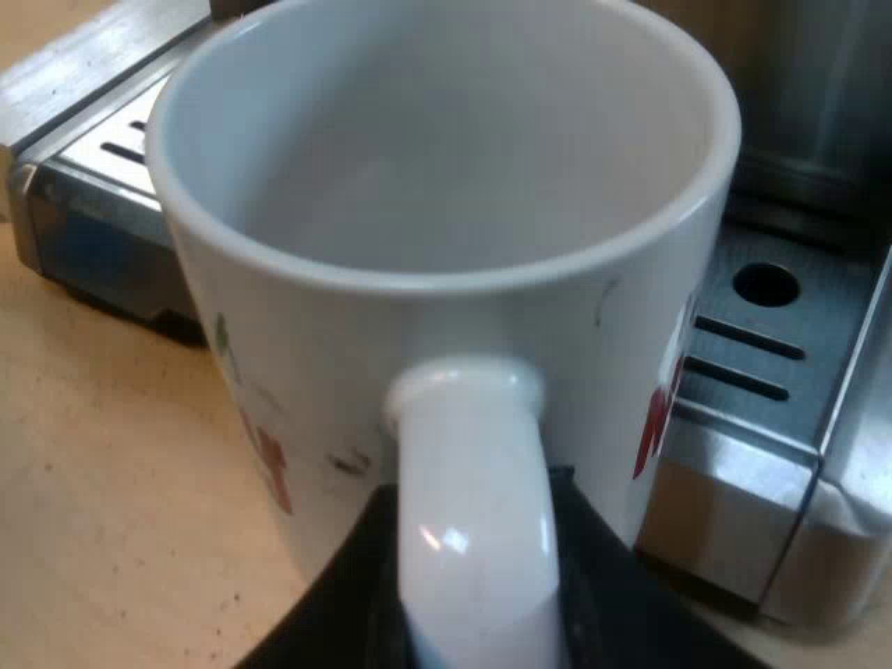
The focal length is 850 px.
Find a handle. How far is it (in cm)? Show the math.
Pixel: (478, 547)
Endpoints: (399, 520), (551, 509)
Span in the image = sqrt((551 - 399)^2 + (520 - 509)^2) = 152 px
Actual span: about 1.6 cm
Depth = focal length * actual span / span in the image = 850 * 1.6 / 152 = 8.9 cm
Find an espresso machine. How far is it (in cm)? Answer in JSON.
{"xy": [772, 501], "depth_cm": 20.9}
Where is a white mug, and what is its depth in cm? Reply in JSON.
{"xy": [443, 209], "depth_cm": 17.8}
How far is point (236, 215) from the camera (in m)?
0.145
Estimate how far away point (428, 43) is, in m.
0.154
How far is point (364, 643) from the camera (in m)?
0.072
